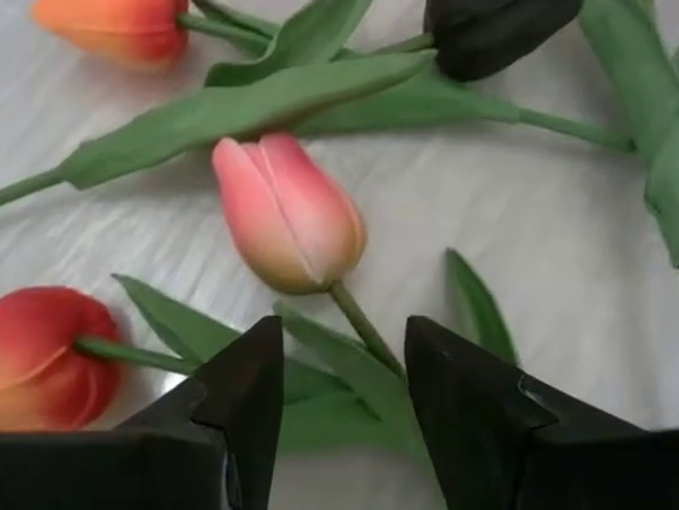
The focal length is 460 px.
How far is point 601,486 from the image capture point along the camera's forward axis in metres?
0.05

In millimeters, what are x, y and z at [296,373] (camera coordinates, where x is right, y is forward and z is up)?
(-11, 119, -31)

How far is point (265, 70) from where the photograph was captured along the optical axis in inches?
5.29

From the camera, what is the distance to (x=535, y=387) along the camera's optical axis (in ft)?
0.24

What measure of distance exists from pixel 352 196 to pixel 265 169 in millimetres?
35

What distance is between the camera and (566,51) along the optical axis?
0.544 feet

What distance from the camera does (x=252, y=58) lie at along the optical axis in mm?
146

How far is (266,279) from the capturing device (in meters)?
0.12

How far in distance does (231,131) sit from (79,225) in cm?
5.6

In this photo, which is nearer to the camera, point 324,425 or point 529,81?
point 324,425

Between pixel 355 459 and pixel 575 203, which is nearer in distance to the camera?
pixel 355 459

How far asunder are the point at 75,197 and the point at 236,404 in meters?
0.10

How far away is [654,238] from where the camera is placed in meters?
0.15

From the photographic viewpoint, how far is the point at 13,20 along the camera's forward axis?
0.502ft

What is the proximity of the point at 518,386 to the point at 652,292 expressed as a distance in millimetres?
95

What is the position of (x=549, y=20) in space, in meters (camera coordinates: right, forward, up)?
(0.060, 0.136, 0.067)

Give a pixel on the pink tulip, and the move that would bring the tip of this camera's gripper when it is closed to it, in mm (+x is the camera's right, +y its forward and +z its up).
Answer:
(287, 210), offset (-14, 2, 31)

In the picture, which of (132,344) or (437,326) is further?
(132,344)
